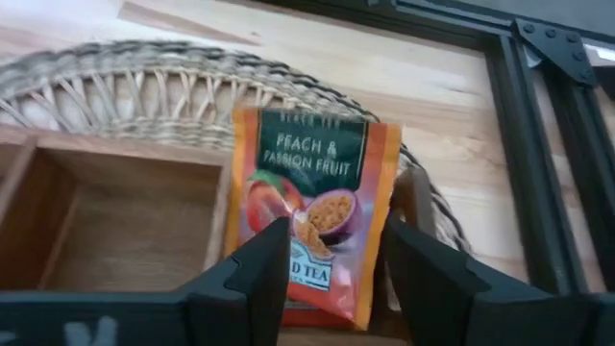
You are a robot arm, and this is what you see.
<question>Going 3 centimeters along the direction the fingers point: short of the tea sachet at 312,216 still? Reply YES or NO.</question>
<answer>NO.</answer>
